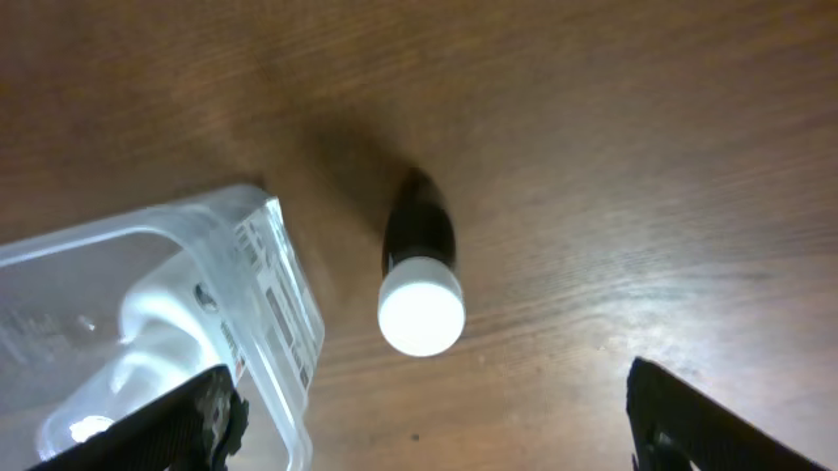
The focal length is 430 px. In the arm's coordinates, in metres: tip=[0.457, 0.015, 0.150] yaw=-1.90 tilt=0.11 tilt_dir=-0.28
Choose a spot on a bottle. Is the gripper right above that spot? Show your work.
Bottle: at (420, 295)
Spot straight below the gripper: (416, 294)
Error right in the image ≈ 0.001 m
Error up in the image ≈ -0.001 m
Image right, in the arm's axes = (cos(yaw), sin(yaw)) = (cos(-1.90), sin(-1.90)) = (-0.323, -0.946)
Image up, in the arm's axes = (-sin(yaw), cos(yaw)) = (0.946, -0.323)
Move = error right · image right + error up · image up = 0.001 · (-0.323, -0.946) + (-0.001) · (0.946, -0.323) = (-0.001, -0.001) m
New position = tip + move = (0.457, 0.015) + (-0.001, -0.001) = (0.456, 0.014) m
Distance to move = √((-0.001)² + (-0.001)²) = 0.001 m
Lined up (within 0.02 m)? 0.001 < 0.02, so yes
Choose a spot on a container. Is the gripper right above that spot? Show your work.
Container: at (155, 293)
Spot straight below the gripper: (416, 294)
Error right in the image ≈ -0.099 m
Error up in the image ≈ -0.010 m
Image right, in the arm's axes = (cos(yaw), sin(yaw)) = (cos(-1.90), sin(-1.90)) = (-0.323, -0.946)
Image up, in the arm's axes = (-sin(yaw), cos(yaw)) = (0.946, -0.323)
Move = error right · image right + error up · image up = -0.099 · (-0.323, -0.946) + (-0.010) · (0.946, -0.323) = (0.023, 0.097) m
New position = tip + move = (0.457, 0.015) + (0.023, 0.097) = (0.480, 0.112) m
Distance to move = √(0.023² + 0.097²) = 0.100 m
Lined up (within 0.02 m)? 0.100 ≥ 0.02, so no
